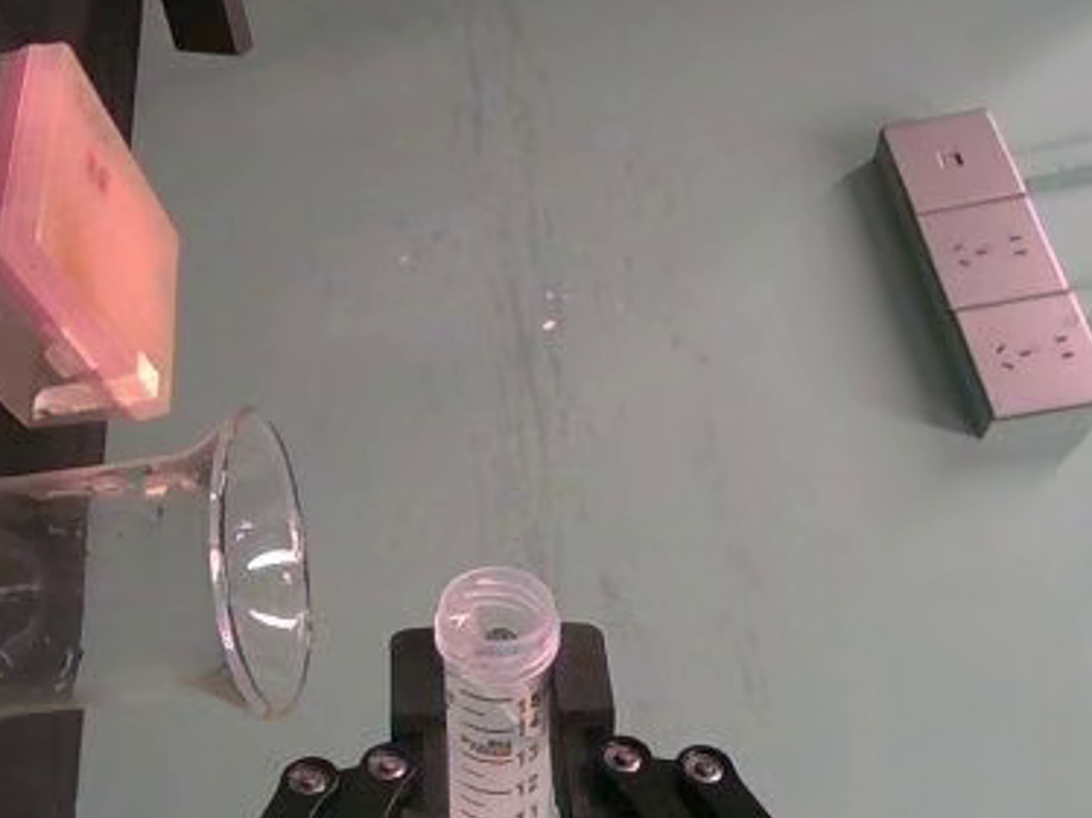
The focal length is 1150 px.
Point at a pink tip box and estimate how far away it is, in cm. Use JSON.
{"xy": [24, 241], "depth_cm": 34.0}
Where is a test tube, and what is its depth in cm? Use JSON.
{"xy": [497, 620], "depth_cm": 15.3}
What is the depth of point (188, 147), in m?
1.021
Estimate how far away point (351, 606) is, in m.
0.793
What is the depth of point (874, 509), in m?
0.773
